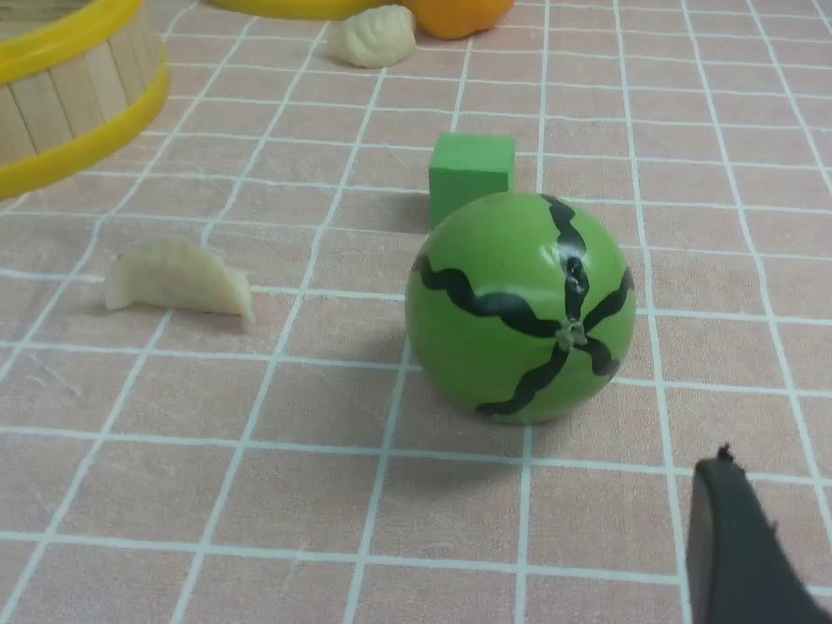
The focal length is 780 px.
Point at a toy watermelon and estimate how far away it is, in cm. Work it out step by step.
Pixel: (521, 284)
Opposite edges: (511, 422), (529, 194)
Span in the image = sqrt((529 - 511)^2 + (422 - 194)^2) = 229 px
Physical span ≈ 7.4 cm
Depth = focal length * physical span / span in the image = 780 * 7.4 / 229 = 25.2 cm
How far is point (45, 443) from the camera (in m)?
0.275
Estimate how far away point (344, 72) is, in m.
0.486
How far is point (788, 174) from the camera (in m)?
0.411
